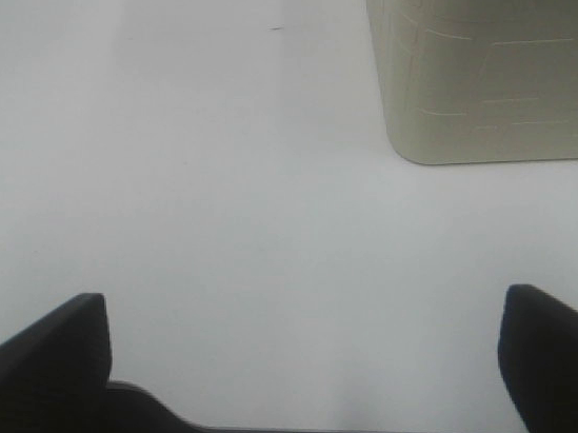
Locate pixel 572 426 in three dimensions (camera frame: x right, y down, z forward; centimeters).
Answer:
(5.0, 3.7, 9.5)

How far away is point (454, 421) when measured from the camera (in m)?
0.310

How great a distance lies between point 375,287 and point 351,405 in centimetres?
7.7

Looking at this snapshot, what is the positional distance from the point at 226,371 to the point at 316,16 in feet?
1.118

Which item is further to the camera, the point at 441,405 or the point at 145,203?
the point at 145,203

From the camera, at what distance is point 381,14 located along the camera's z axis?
372 mm

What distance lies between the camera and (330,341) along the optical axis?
0.336 m

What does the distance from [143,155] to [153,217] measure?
0.195 feet

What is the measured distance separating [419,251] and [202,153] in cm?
18.3

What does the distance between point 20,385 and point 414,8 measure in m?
0.262

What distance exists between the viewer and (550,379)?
101 millimetres

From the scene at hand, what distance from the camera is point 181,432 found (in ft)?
1.020

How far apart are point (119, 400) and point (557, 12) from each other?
0.324m

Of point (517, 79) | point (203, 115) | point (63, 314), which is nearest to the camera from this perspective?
point (63, 314)

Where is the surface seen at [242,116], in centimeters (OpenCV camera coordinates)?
(-3.9, -8.3, 43.6)

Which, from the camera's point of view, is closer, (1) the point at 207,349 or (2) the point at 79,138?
(1) the point at 207,349

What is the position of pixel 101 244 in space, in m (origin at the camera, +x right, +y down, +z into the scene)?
(-0.131, 0.020, 0.375)

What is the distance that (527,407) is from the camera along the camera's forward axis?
11.1 centimetres

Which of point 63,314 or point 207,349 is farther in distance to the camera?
point 207,349

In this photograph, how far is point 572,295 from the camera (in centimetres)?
34.8

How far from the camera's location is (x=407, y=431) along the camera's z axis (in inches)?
12.12

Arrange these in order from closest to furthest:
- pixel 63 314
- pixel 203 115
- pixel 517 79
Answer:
pixel 63 314
pixel 517 79
pixel 203 115

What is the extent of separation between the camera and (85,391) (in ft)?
0.361
